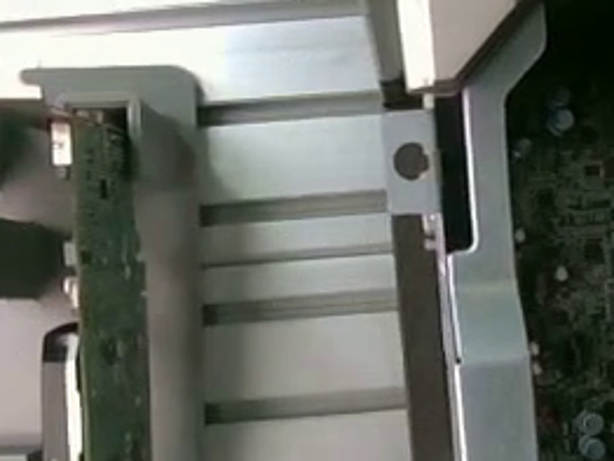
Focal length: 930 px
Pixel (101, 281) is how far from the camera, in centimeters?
The depth is 31.4 cm.
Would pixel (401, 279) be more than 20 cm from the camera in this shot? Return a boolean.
true
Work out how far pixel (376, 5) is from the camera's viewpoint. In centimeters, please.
23.4 cm, roughly.
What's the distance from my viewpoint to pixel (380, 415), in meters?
Looks like 0.366 m.
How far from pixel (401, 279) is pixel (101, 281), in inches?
4.3 in
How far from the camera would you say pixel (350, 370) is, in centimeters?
36.9 cm from the camera.
